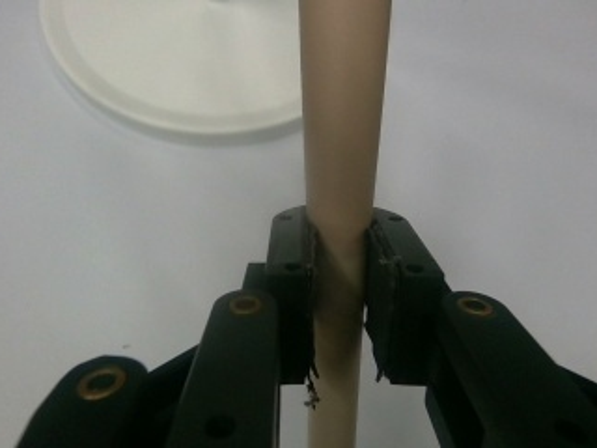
**Question:** How much distance lies between point 459,126 and the spoon handle at 344,178, point to point? Measure in millimetres.
**Answer:** 189

**Question:** Can you tell how far point 49,288 is from the camera? Measure in millimetres.
**Answer:** 189

**Question:** Which of the spoon handle at 344,178 and point 366,381 is at the greater distance from the camera?
**Answer:** point 366,381

